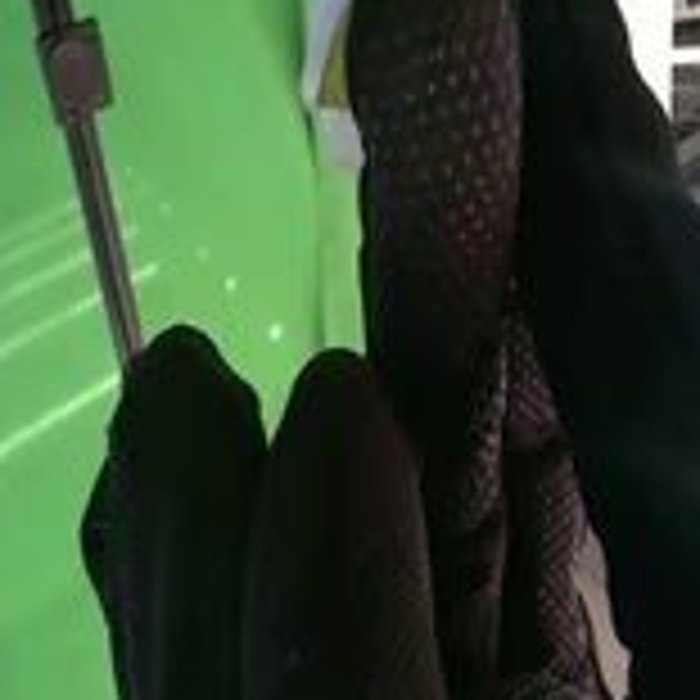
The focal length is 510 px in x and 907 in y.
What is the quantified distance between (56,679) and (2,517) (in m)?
0.230

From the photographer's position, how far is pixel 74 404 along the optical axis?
103.7 centimetres

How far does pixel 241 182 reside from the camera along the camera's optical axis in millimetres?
1179

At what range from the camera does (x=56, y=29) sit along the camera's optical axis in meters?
0.317

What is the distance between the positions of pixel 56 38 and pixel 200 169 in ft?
2.726

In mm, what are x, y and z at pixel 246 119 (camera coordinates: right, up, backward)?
(-233, 291, -1162)

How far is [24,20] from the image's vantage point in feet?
3.106

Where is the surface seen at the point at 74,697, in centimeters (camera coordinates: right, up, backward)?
(-59.1, -42.1, -108.8)

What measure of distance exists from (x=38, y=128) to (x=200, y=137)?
301 millimetres

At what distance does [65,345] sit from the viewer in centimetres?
102.1

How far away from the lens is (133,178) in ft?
3.483

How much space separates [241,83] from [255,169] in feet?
0.359

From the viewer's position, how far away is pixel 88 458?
3.475ft

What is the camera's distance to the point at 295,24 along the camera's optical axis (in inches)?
46.92

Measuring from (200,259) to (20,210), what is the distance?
34.0 centimetres

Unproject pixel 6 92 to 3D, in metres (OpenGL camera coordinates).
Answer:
(-0.620, 0.261, -0.938)

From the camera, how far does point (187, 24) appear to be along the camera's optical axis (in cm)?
107.4

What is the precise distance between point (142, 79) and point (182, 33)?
3.87 inches
